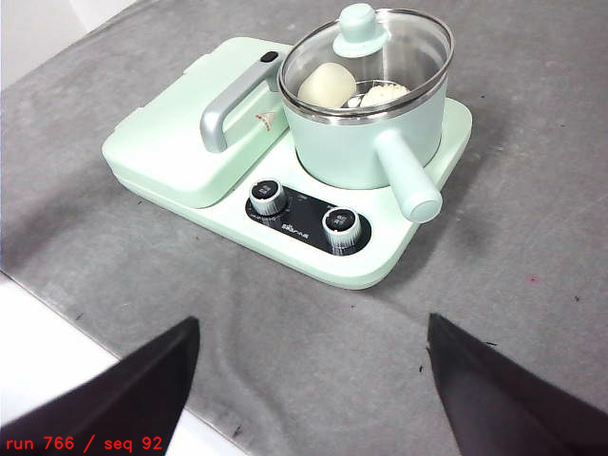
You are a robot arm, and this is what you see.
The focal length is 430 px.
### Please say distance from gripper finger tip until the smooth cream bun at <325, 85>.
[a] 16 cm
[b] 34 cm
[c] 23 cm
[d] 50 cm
[b] 34 cm

